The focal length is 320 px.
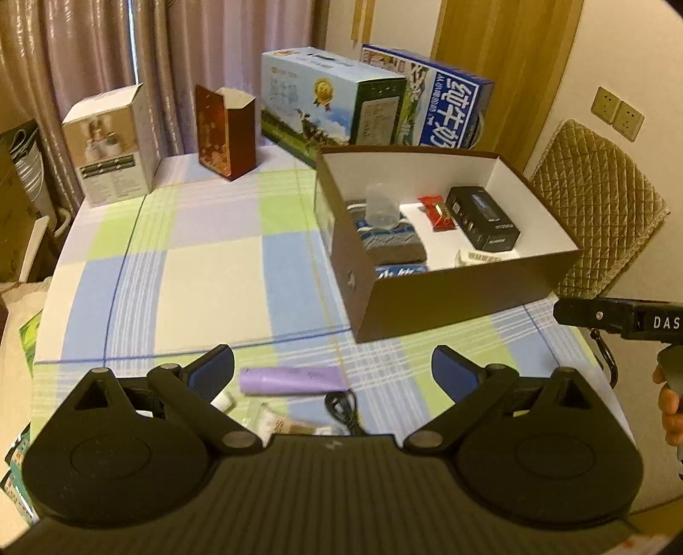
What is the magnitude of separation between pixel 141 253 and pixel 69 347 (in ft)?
0.59

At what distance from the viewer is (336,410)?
1.017 feet

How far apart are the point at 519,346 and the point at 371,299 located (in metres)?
0.25

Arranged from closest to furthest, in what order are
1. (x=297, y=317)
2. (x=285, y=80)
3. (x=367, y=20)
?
(x=297, y=317), (x=285, y=80), (x=367, y=20)

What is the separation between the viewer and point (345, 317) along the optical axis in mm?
391

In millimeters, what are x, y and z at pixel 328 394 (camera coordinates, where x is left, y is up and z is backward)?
(5, -129, -318)

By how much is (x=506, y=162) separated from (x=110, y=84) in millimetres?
1465

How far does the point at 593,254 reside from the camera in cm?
66.4

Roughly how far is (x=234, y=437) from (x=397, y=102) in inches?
22.26

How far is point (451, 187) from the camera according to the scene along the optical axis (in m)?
0.53

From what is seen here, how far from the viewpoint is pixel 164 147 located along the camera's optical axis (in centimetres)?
125.4

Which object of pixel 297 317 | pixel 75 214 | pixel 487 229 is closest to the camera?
pixel 297 317

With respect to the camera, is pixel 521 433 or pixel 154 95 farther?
pixel 154 95

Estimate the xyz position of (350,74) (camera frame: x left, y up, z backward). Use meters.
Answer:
(-0.027, 0.313, -0.436)

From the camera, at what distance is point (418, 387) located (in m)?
0.34

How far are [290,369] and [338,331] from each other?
8.2 cm

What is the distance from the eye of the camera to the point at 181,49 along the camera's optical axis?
965 mm

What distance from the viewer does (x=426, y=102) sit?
0.55 meters

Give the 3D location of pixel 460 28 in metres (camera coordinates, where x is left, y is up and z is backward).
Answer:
(-0.283, 0.539, -0.512)

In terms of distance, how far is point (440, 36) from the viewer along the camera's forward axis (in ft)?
1.71

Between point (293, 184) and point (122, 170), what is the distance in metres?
0.32

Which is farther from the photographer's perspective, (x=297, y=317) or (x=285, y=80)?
(x=285, y=80)

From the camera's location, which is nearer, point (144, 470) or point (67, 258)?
point (144, 470)
